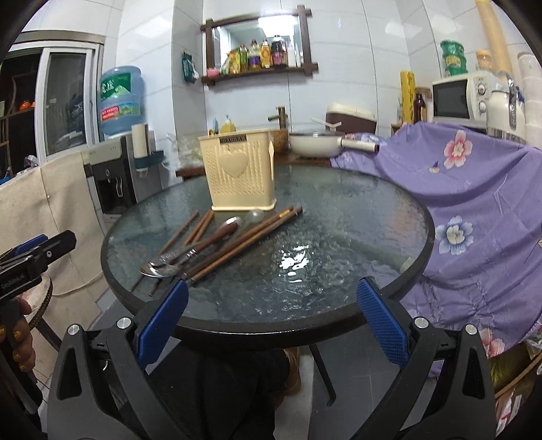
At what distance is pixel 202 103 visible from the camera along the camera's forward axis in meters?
1.23

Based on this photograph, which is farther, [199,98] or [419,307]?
[199,98]

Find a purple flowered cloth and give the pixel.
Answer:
(474, 203)

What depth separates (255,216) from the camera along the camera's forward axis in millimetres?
363

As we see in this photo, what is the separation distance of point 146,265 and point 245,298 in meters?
0.12

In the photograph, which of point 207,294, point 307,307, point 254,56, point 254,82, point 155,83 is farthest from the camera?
point 254,82

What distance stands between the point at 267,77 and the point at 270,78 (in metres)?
0.03

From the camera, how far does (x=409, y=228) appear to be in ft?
0.99

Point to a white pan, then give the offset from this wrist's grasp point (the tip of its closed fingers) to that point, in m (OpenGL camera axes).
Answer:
(318,142), offset (0.214, 0.377, -0.746)

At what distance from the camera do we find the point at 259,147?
36.0 cm

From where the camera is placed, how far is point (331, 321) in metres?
0.16

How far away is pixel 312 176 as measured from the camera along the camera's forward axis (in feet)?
2.16

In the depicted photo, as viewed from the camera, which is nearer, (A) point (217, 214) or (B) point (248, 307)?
(B) point (248, 307)

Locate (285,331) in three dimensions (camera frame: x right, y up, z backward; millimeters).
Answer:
(12, -96, -158)

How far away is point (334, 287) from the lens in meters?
0.21

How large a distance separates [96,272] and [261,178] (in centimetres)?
120.5

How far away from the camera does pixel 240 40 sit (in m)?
1.04

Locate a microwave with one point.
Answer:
(457, 98)

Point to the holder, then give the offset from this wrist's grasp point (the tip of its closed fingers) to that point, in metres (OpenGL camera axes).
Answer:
(239, 173), offset (-0.061, 0.123, -0.259)

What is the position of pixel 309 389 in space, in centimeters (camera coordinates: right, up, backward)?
(13.9, -61.1, -54.9)

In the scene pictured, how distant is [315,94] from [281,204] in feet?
3.56
